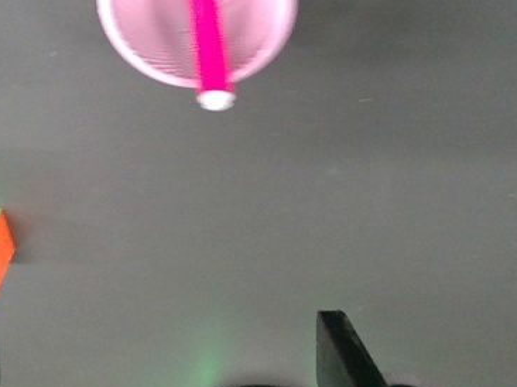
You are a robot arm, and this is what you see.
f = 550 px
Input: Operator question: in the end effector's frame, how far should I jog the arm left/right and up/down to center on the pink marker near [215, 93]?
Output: 2.0 cm right, 7.6 cm up
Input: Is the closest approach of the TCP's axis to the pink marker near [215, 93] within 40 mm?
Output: no
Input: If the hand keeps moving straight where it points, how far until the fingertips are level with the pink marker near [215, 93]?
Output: about 10.2 cm
